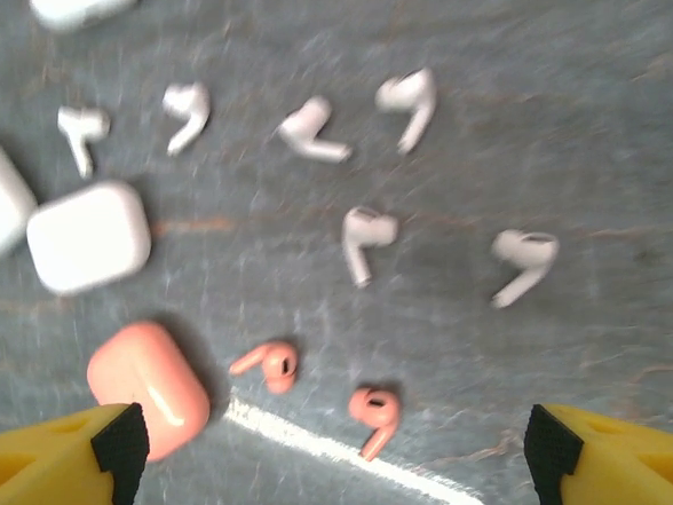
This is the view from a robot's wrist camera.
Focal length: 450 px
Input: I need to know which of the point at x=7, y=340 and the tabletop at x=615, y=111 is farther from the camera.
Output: It's the point at x=7, y=340.
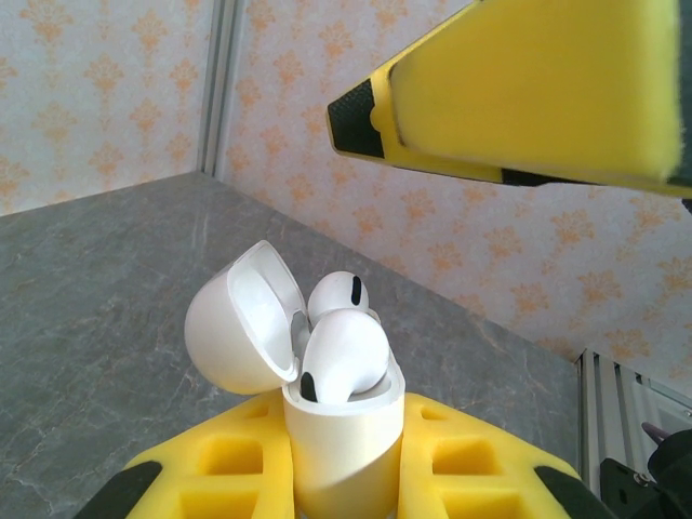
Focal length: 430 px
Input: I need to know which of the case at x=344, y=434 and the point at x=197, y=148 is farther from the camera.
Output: It's the point at x=197, y=148.
